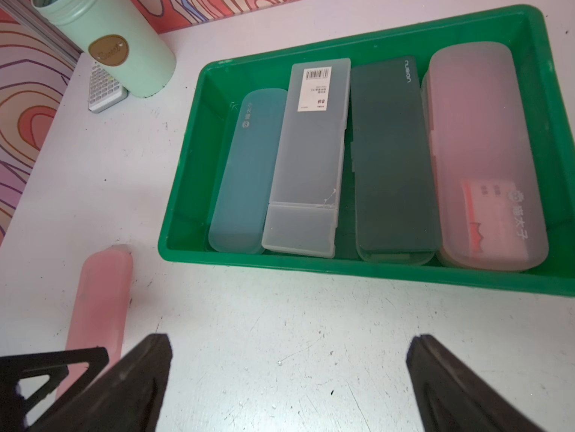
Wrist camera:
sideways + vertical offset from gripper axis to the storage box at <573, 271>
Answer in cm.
right by 19.8 centimeters; down by 3.3 centimeters
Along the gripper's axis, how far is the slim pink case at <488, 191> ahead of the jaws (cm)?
~14.2 centimeters
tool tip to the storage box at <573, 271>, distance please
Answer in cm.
~21.7 centimeters
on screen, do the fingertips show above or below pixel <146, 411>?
above
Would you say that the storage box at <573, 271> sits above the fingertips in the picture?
yes
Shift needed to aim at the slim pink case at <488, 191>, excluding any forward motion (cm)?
right by 16.4 centimeters; up by 0.0 centimeters
